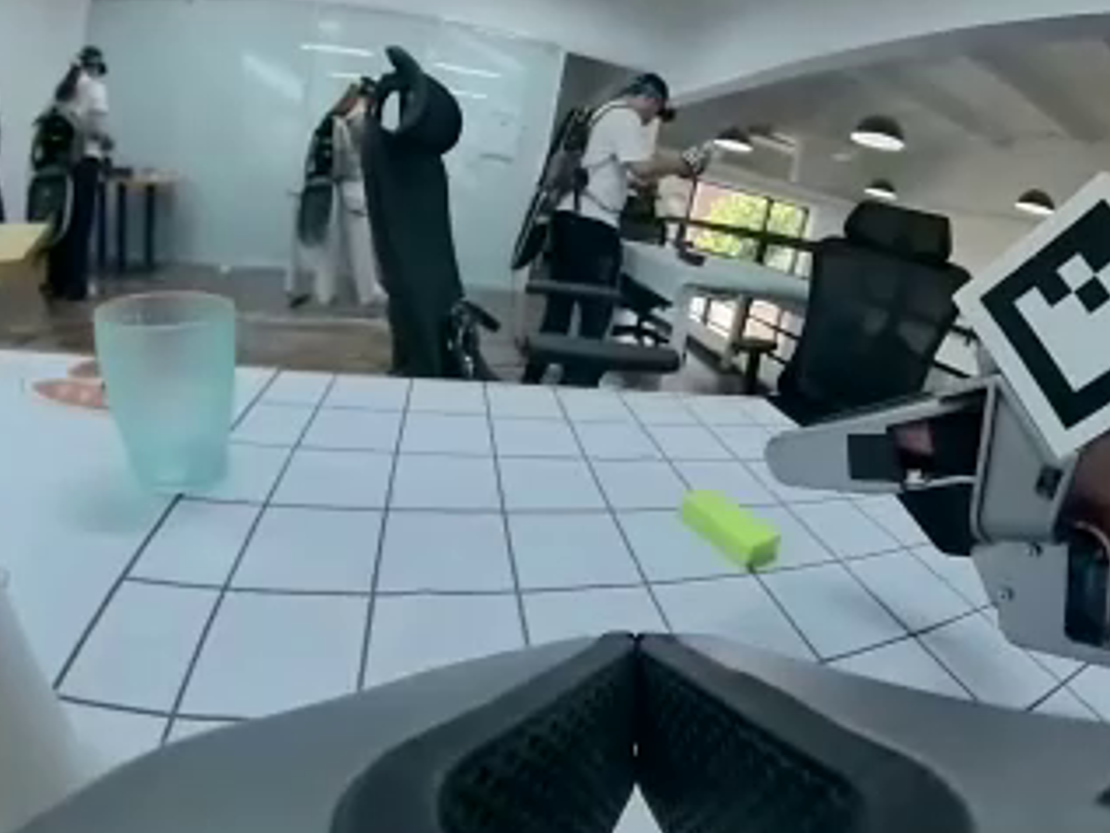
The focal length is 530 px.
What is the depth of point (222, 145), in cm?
361.7
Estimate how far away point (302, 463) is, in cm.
30.0
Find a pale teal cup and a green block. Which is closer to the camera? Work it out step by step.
Pale teal cup: at (166, 390), depth ≈ 22.1 cm
Green block: at (730, 530), depth ≈ 30.8 cm
Compare the depths: 22.1 < 30.8
Closer to the camera: pale teal cup
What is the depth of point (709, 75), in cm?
424.2
